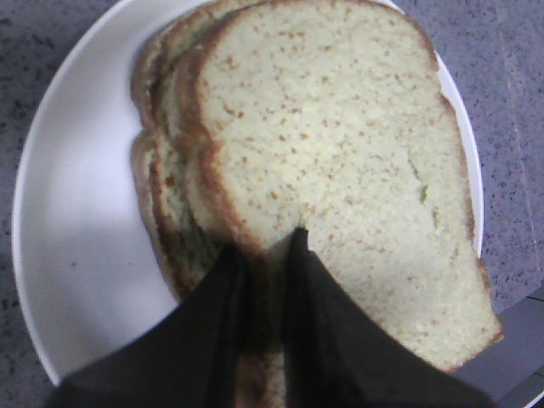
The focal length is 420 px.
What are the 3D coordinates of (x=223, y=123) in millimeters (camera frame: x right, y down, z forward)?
(-13, -16, 108)

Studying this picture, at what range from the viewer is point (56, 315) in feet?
0.393

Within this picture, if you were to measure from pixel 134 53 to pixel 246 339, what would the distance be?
90mm

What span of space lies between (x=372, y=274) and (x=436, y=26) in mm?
147

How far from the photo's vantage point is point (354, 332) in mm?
77

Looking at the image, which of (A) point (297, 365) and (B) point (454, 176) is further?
(B) point (454, 176)

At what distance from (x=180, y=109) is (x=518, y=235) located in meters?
0.219

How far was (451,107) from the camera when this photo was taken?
0.142m

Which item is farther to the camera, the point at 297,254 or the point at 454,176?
the point at 454,176

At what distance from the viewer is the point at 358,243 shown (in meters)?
0.127

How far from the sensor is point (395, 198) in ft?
0.434

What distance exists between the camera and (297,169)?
0.117m

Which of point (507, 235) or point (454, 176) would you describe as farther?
point (507, 235)

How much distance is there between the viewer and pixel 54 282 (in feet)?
0.396

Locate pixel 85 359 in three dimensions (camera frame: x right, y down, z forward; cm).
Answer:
(-5.5, 5.1, 12.4)

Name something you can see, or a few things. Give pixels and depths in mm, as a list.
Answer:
- plate [76, 195]: 126 mm

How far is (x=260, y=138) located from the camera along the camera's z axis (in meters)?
0.113
